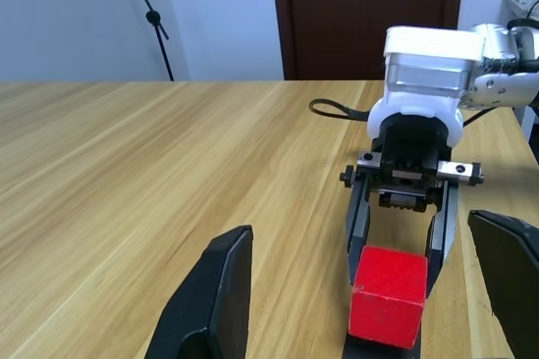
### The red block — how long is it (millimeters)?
56

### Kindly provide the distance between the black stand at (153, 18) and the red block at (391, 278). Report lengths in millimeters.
2046

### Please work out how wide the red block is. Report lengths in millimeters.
38

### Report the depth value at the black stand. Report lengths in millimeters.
1828

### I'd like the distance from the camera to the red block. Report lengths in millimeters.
226

